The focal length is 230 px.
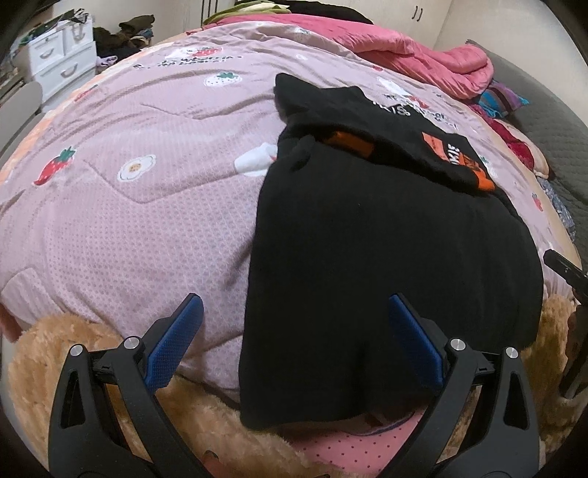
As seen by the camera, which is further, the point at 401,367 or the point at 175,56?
the point at 175,56

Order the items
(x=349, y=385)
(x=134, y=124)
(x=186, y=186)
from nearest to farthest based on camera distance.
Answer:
(x=349, y=385), (x=186, y=186), (x=134, y=124)

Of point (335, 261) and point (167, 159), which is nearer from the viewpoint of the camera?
point (335, 261)

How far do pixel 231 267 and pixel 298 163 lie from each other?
8.6 centimetres

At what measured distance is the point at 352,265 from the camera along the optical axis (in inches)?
5.37

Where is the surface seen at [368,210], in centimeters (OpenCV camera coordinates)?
(5.4, -1.7, 15.6)

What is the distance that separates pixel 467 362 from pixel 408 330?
0.035 m

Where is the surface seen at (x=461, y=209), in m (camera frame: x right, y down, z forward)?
(0.182, -0.027, 0.197)

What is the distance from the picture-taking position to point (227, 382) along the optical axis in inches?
4.46

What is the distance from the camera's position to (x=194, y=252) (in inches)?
5.08

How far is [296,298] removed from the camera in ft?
0.397

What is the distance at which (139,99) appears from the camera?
0.234 meters

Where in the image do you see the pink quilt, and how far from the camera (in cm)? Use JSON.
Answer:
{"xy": [140, 228], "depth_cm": 13.1}

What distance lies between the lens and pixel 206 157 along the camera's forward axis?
174 mm

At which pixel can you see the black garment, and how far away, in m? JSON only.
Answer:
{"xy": [386, 265], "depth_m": 0.142}

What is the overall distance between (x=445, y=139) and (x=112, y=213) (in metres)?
0.487

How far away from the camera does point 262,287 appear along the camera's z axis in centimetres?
11.8

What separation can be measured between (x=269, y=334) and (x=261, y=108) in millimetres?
252

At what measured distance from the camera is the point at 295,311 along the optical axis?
0.119 m
